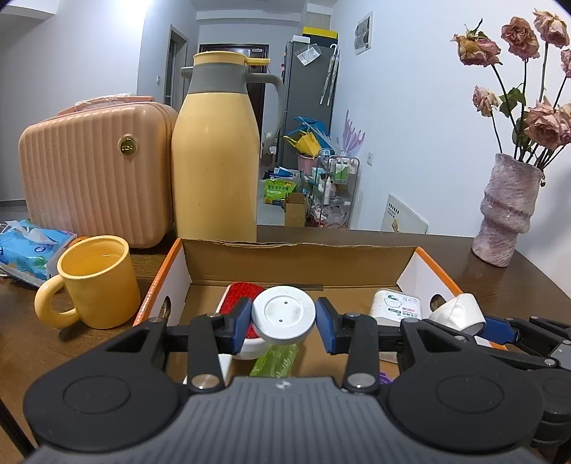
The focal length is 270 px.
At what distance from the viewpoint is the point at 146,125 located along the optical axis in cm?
30.8

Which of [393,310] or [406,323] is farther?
[393,310]

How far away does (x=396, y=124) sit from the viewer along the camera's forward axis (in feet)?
4.450

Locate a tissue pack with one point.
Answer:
[28,250]

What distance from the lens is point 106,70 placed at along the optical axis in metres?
1.785

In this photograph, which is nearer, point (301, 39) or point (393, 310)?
point (393, 310)

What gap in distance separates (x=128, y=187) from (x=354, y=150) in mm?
1967

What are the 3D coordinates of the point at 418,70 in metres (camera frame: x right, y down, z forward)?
(0.692, -0.868, 1.050)

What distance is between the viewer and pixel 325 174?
2.013 m

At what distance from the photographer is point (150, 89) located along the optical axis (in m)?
2.273

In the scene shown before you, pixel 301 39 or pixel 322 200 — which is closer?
pixel 322 200

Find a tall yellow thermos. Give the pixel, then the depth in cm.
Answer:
(215, 154), 34.5 cm

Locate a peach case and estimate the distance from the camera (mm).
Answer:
(92, 168), 315 mm

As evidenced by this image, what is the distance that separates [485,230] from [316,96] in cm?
261.1

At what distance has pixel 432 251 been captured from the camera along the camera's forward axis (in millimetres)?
501

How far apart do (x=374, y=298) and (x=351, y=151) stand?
2.015 m

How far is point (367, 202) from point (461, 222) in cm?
95.8

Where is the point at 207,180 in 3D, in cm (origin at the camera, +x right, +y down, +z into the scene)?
(-10.8, -8.1, 35.8)

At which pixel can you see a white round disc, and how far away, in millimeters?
(284,318), 133 millimeters

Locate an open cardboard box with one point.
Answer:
(296, 259)

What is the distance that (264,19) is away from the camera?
3.298 meters

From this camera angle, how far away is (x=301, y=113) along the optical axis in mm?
2675

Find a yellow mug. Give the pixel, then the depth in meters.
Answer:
(94, 282), 0.221 meters
